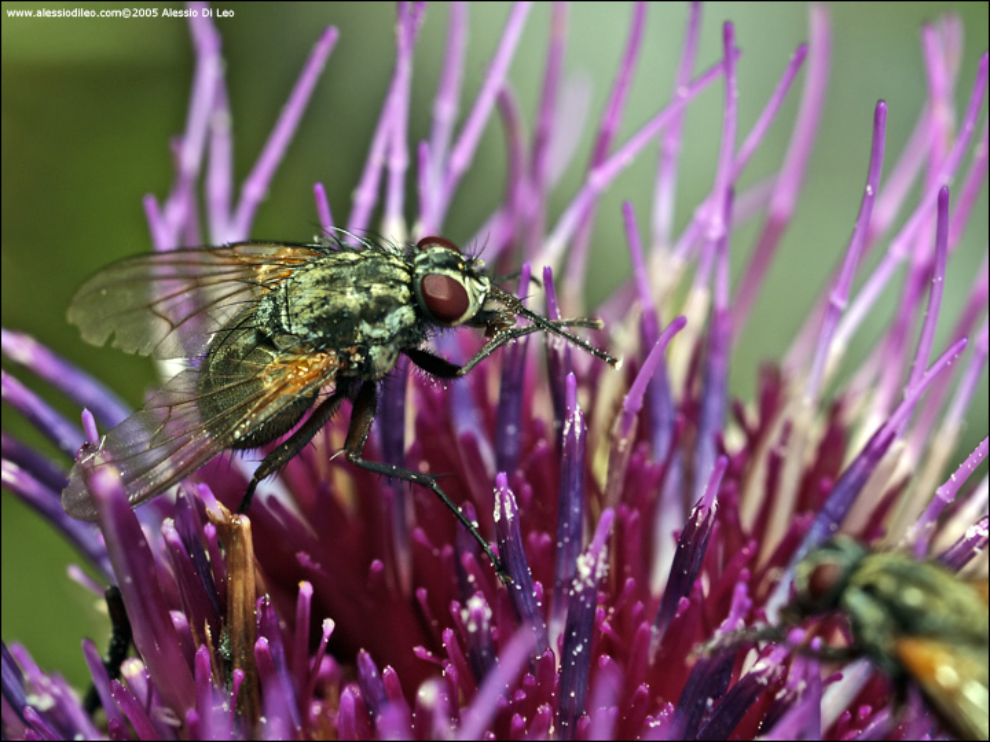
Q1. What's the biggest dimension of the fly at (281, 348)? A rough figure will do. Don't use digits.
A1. Twelve millimetres

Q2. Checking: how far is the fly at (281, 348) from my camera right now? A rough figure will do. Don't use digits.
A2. Forty-one millimetres

